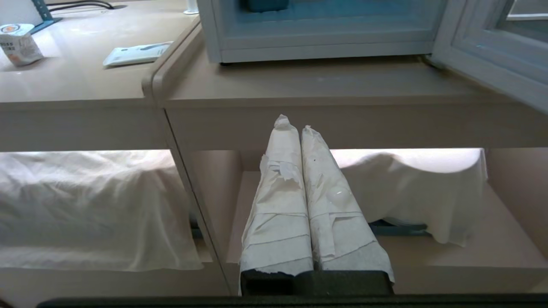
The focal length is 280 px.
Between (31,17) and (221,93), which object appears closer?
(221,93)

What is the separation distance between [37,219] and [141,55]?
0.613 metres

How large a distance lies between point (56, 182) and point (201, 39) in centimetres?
57.2

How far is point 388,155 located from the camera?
0.644m

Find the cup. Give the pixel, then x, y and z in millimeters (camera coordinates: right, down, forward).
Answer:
(19, 43), at (-470, -203, 507)

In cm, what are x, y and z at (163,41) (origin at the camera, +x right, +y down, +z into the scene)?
(-23.9, -24.1, 59.0)

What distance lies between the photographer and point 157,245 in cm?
73.7

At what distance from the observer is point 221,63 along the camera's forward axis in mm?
475

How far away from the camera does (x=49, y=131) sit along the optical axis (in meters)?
0.457

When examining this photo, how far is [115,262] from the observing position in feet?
2.487

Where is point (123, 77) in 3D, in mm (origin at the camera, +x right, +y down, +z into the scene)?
(-255, -129, 462)

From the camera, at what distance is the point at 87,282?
33.44 inches

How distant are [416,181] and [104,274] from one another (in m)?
0.891

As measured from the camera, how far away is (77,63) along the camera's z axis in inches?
20.52

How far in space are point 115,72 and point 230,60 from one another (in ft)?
0.679

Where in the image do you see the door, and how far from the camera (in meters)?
(492, 56), 0.336 meters

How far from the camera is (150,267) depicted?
0.749 metres

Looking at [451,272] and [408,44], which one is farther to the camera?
[451,272]
